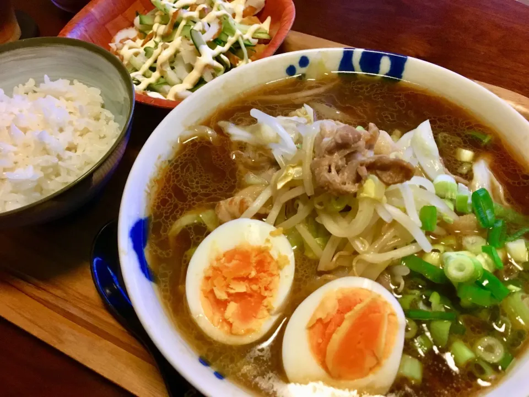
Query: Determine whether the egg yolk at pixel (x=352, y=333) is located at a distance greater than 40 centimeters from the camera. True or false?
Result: False.
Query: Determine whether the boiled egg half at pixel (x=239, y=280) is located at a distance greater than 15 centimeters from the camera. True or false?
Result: True.
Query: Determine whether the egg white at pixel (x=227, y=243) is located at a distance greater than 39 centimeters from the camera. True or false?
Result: False.
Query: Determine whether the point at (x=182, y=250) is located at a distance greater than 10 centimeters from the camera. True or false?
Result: True.
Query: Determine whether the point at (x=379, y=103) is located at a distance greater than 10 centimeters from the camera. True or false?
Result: True.
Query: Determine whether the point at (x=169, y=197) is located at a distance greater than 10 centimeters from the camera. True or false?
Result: True.
